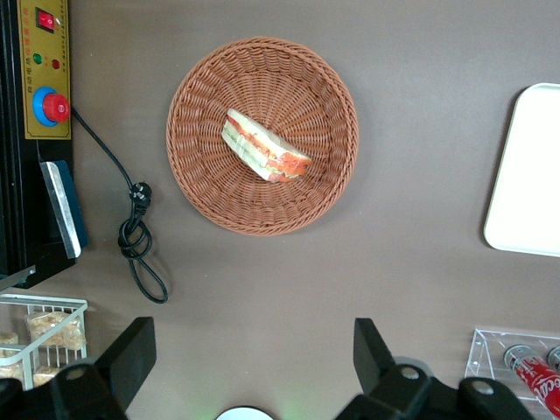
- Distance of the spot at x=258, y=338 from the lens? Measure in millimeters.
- 645 millimeters
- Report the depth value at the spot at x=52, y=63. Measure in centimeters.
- 51.2 centimeters
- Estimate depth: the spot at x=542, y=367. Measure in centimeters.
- 57.2 centimeters
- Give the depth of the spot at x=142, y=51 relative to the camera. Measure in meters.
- 0.550 meters
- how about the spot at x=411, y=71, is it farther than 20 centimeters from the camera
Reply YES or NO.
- YES
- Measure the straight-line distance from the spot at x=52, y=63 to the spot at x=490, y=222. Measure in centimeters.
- 73.7 centimeters
